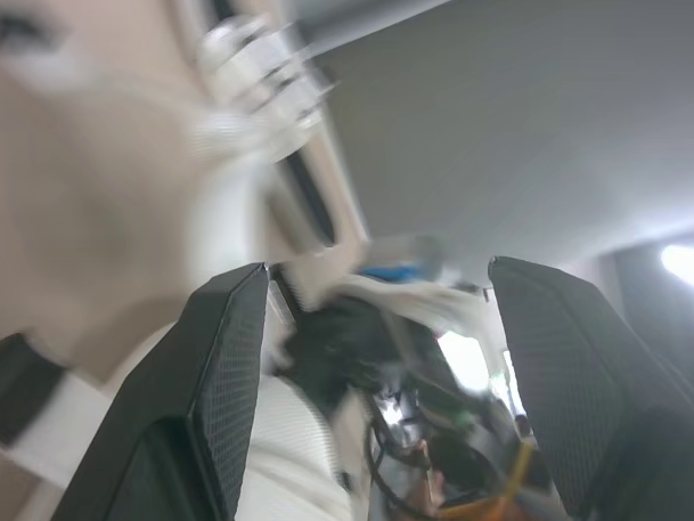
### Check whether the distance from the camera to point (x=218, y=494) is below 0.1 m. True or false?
True.

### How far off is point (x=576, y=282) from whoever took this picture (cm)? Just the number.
8.1

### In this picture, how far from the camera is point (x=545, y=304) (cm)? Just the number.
7.8

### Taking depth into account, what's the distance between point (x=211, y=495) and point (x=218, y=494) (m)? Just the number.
0.001

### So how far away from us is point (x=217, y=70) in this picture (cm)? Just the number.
32.0

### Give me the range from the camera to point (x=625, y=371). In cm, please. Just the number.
6.1

